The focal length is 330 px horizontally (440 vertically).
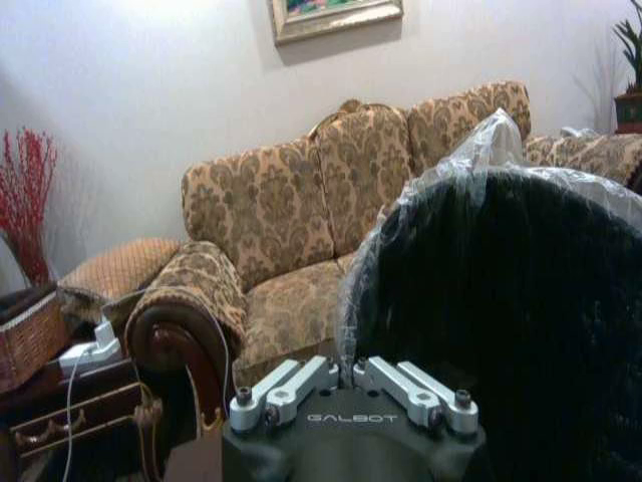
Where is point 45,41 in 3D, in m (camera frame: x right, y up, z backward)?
(-1.449, 0.787, -1.681)

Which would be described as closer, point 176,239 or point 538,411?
point 538,411

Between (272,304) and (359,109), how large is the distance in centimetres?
105.9

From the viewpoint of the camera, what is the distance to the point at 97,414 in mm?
1217

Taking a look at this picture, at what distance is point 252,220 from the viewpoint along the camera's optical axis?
1.70m

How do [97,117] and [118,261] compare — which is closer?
[118,261]

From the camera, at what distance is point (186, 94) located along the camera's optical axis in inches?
72.89

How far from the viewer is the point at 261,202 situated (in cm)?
170.6

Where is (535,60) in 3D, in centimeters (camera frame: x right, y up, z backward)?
(144.1, 94.1, -220.9)

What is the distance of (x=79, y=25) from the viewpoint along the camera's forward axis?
169.9 centimetres

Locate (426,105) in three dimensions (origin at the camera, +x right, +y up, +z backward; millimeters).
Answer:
(582, 591, -1853)

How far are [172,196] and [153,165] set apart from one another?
161 millimetres

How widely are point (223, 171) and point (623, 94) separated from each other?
2614 millimetres

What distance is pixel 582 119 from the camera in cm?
234.9

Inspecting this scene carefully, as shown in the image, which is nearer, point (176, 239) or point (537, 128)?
point (176, 239)

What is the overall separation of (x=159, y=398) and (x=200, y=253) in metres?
0.51

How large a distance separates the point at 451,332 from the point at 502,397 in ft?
0.20

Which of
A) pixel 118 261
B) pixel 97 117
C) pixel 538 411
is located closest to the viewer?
pixel 538 411

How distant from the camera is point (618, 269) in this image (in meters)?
0.22

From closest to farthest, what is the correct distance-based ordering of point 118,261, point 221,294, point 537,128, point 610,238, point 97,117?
point 610,238 < point 221,294 < point 118,261 < point 97,117 < point 537,128

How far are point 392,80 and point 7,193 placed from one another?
2.13 metres

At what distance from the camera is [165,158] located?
1879 millimetres

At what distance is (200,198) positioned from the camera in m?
1.66
